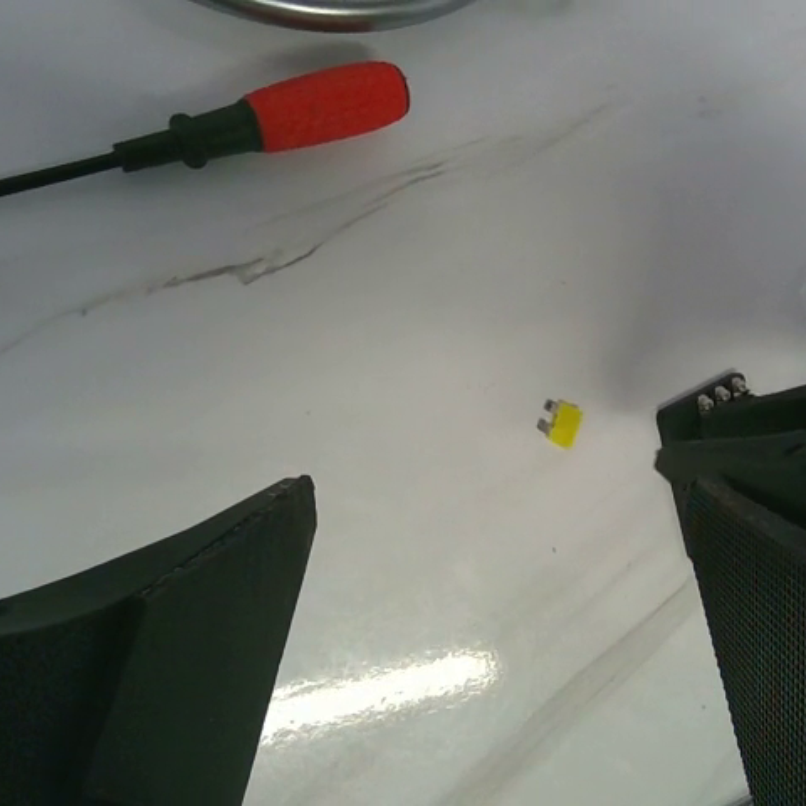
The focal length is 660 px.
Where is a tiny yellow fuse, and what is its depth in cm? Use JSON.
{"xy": [560, 427], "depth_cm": 29.8}
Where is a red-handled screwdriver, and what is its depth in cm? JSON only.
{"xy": [343, 101], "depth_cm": 21.9}
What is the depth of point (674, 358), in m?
0.342
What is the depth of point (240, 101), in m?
0.208
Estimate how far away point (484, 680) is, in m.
0.280
